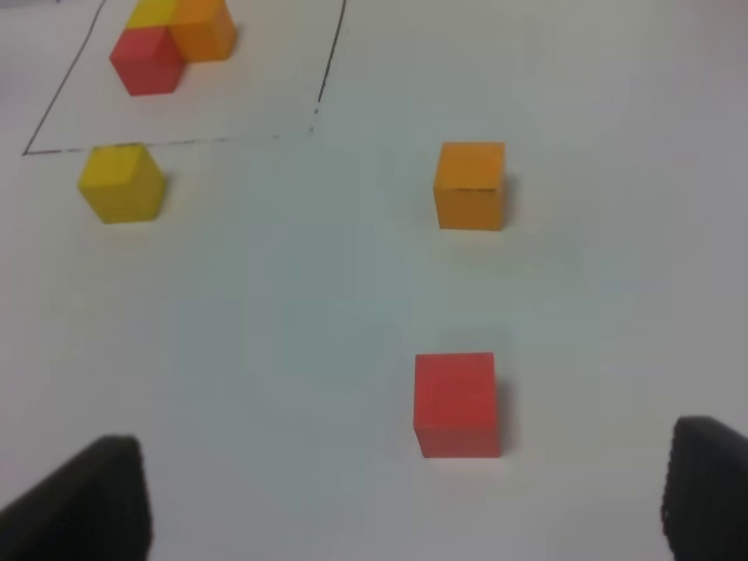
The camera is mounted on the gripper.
Is 0.5 metres more than the distance from the fingertips to the red block at (456, 411)? Answer yes or no.
Answer: yes
Euclidean distance, fingertips → the yellow block at (123, 184), in m?
Answer: 0.420 metres
